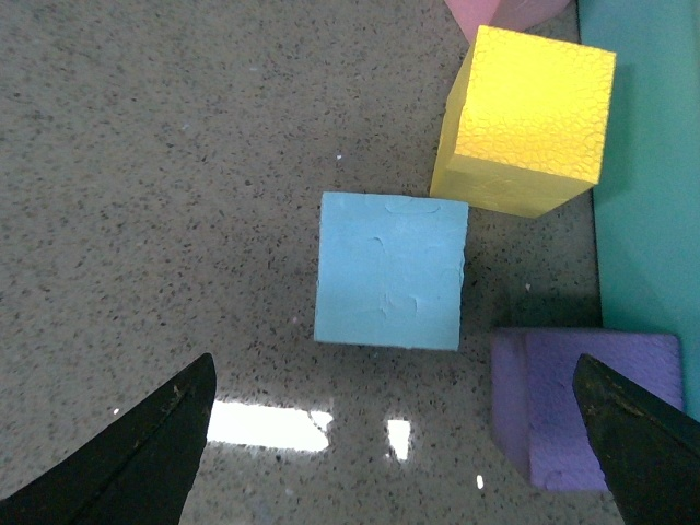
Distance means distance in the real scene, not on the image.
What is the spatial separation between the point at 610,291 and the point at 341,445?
0.149m

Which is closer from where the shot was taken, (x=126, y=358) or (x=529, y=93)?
(x=529, y=93)

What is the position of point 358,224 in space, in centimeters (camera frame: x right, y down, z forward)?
(0.3, -1.6, 16.4)

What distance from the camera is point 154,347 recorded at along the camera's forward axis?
0.710ft

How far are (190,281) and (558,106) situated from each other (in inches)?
7.13

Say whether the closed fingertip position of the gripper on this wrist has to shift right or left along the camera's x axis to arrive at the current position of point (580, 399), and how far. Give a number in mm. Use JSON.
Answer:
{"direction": "right", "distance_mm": 44}

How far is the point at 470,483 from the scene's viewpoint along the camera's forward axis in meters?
0.209

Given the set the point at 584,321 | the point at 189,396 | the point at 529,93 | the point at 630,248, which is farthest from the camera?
the point at 584,321

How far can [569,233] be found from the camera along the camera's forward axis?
0.718 feet

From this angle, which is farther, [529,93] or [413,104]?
[413,104]

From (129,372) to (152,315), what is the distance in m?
0.030

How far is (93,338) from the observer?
0.712 feet

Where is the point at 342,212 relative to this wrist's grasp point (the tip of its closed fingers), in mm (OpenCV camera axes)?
(-11, -43, 63)

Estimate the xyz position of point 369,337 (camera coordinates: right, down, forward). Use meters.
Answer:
(0.007, 0.026, 0.161)

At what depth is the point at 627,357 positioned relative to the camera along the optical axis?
0.156m

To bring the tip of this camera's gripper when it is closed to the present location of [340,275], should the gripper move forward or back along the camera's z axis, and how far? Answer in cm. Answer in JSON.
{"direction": "forward", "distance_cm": 6.3}

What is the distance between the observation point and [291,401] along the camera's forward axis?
213 millimetres

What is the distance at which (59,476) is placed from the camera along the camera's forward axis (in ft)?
0.207

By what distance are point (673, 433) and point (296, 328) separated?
16.5cm

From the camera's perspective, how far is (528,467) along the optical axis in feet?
0.518

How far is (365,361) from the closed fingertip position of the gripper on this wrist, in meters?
0.117

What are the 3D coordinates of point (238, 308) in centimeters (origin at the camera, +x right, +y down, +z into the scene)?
(-5.6, 2.1, 21.8)

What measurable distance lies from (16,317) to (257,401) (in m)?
0.130

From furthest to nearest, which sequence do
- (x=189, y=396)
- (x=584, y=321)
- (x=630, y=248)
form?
(x=584, y=321), (x=630, y=248), (x=189, y=396)

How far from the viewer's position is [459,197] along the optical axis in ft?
0.692

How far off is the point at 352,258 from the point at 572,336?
0.086 meters

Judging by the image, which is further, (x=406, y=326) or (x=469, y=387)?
(x=469, y=387)
